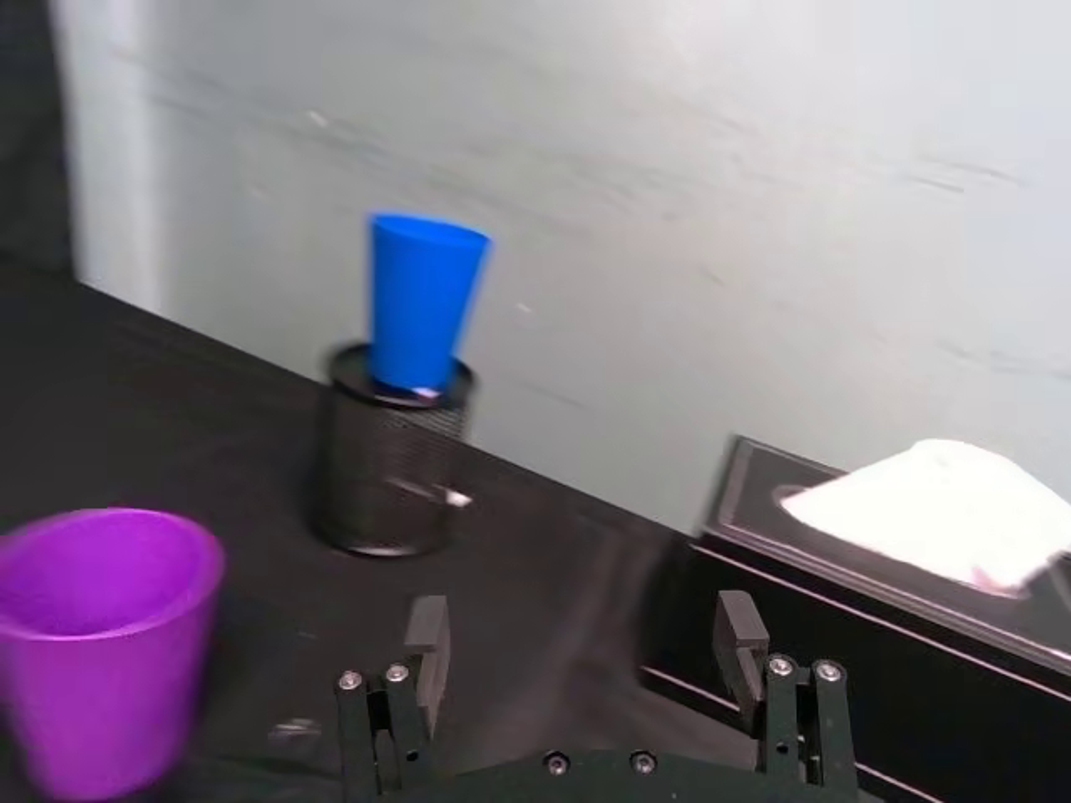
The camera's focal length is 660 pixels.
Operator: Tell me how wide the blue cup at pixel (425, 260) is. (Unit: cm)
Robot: The blue cup at pixel (425, 260) has a width of 4.8 centimeters.
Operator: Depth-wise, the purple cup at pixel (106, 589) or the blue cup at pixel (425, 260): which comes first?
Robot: Between the purple cup at pixel (106, 589) and the blue cup at pixel (425, 260), the lens is nearest to the purple cup.
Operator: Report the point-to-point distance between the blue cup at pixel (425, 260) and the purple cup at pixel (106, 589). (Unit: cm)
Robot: The vector from the blue cup at pixel (425, 260) to the purple cup at pixel (106, 589) has a length of 18.8 centimeters.
